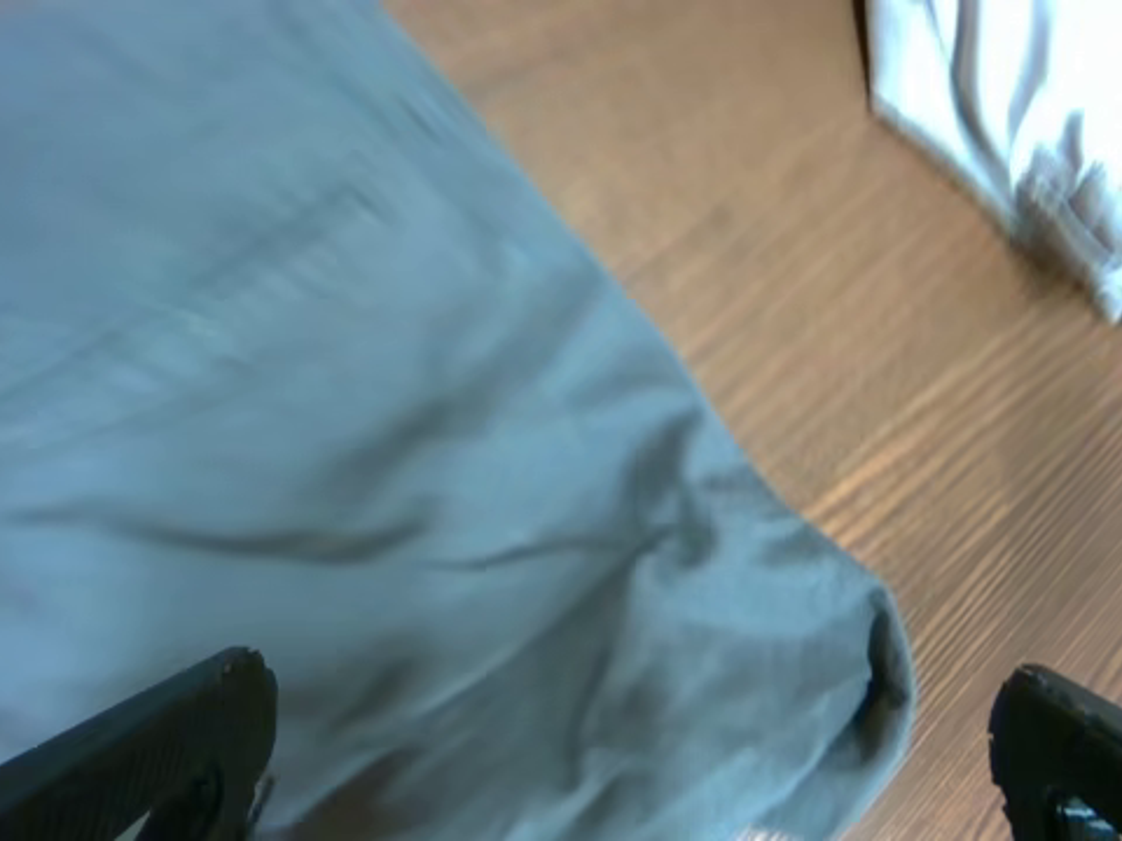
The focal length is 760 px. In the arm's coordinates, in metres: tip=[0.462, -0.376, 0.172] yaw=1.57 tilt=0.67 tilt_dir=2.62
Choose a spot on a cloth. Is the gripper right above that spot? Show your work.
Cloth: pixel (305, 424)
Where the gripper would land: (445, 574)
Gap right in the image ≈ -0.046 m
Gap up in the image ≈ 0.049 m
Image right, in the arm's axes = (cos(yaw), sin(yaw)) = (cos(1.57), sin(1.57)) = (0.001, 1.000)
Image up, in the arm's axes = (-sin(yaw), cos(yaw)) = (-1.000, 0.001)
Move = gap right × image right + gap up × image up = -0.046 × (0.001, 1.000) + 0.049 × (-1.000, 0.001) = (-0.049, -0.046) m
Goal = tip + move = (0.462, -0.376) + (-0.049, -0.046) = (0.413, -0.422) m
Distance to move = √((-0.049)² + (-0.046)²) = 0.067 m
Lined up (within 0.02 m)? 0.067 ≥ 0.02, so no
